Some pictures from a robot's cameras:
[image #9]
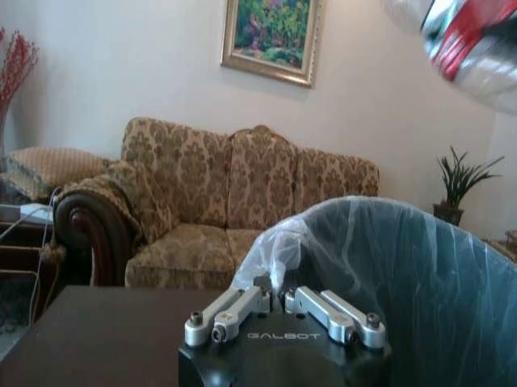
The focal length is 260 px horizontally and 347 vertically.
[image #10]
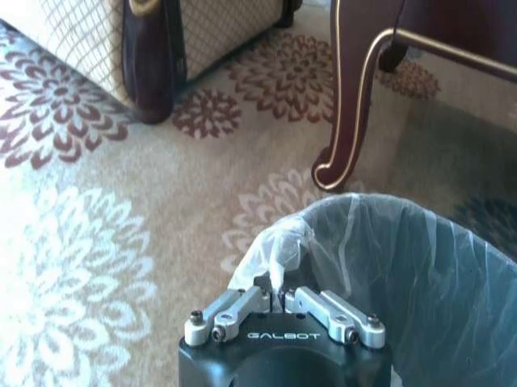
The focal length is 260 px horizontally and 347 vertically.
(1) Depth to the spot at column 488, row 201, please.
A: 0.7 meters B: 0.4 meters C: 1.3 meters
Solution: A
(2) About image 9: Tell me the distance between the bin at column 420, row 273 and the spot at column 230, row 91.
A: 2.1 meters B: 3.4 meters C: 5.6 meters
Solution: A
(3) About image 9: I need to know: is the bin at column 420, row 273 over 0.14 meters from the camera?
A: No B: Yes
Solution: B
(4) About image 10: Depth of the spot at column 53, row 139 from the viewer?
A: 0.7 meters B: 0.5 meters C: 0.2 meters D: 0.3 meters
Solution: A
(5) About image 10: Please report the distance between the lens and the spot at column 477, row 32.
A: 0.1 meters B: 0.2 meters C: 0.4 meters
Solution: C
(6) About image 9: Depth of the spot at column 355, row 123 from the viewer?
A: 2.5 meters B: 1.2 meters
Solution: A
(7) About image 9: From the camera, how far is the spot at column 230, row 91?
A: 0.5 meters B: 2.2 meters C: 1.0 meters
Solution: B
